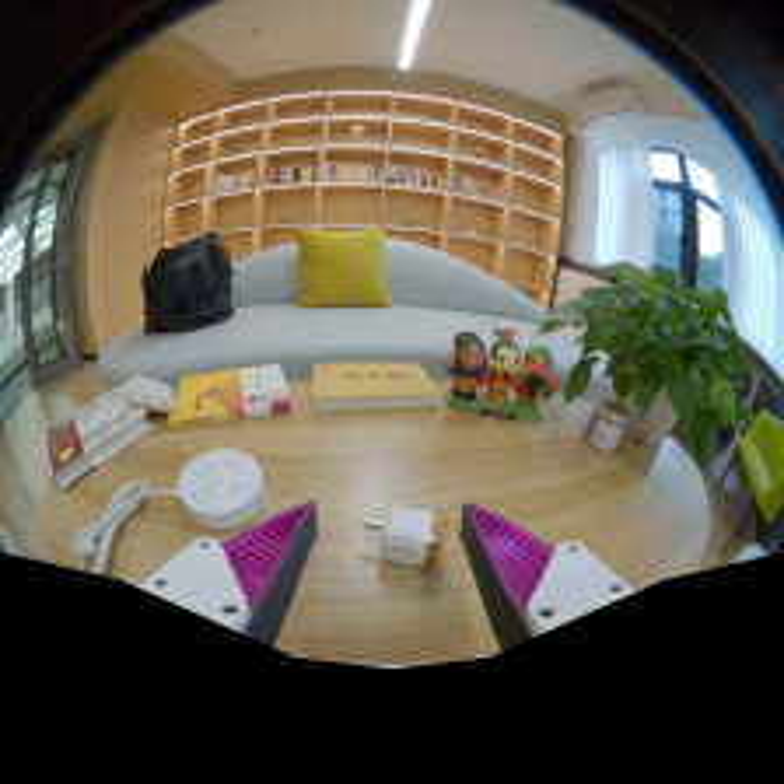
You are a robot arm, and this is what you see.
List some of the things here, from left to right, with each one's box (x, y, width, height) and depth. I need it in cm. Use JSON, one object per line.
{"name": "gray sofa", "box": [98, 238, 480, 150], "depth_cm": 141.0}
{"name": "black backpack", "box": [140, 231, 94, 101], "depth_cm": 82.6}
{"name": "yellow book", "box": [168, 364, 122, 63], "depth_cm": 45.9}
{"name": "white round power strip", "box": [178, 448, 88, 80], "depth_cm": 27.1}
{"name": "yellow pillow", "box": [298, 228, 94, 80], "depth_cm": 122.8}
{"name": "yellow book", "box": [312, 364, 129, 46], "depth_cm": 49.7}
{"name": "white plug adapter", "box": [382, 508, 52, 59], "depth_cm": 23.1}
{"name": "colorful figurine", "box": [441, 332, 45, 70], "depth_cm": 48.2}
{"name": "colorful figurine", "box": [486, 329, 36, 77], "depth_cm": 47.9}
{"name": "colorful figurine", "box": [522, 346, 42, 56], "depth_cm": 47.4}
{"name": "small white bottle", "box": [584, 399, 46, 53], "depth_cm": 40.7}

